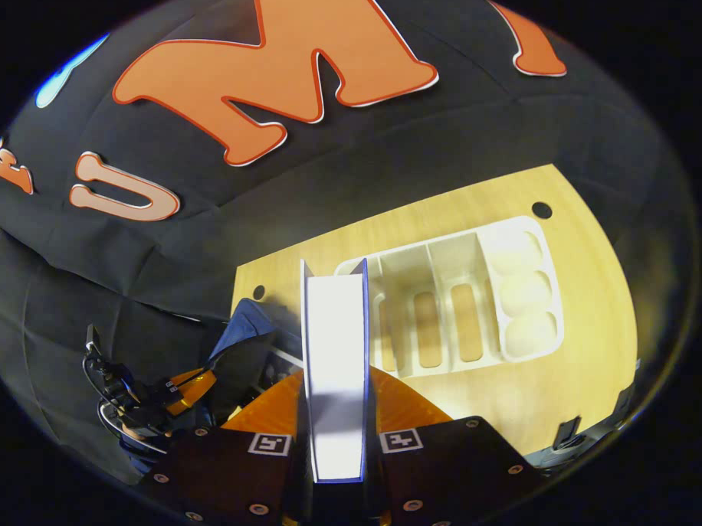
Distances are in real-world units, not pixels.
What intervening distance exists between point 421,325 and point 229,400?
1.445 feet

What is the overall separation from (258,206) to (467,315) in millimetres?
538

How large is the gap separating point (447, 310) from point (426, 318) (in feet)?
0.16

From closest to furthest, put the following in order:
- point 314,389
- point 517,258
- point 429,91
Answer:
point 314,389
point 429,91
point 517,258

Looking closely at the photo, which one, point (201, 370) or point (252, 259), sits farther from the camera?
point (252, 259)

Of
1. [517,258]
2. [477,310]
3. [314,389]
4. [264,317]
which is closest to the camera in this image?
[314,389]

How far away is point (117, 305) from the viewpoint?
58.4 cm

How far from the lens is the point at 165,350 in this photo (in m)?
0.71

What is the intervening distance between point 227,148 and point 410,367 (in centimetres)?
59.1

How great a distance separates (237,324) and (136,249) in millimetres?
480

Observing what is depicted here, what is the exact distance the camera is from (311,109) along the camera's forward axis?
0.28 m

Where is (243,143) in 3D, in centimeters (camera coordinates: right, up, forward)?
(-16.3, 21.4, 31.6)

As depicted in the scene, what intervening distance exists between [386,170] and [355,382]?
43.7cm

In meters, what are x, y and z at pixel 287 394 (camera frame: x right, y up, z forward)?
(-0.032, -0.078, 0.108)

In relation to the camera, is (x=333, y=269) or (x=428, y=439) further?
(x=333, y=269)

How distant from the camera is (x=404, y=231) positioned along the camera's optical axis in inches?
24.78

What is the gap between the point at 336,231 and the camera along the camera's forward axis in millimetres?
731

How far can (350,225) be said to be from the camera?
2.329 feet

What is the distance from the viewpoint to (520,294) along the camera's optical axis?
11.82 inches

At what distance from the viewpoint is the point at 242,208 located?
0.52m

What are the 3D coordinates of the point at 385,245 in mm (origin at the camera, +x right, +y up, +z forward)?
(92, 52, 641)

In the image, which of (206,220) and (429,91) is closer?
(429,91)

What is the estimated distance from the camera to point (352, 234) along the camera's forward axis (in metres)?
0.71
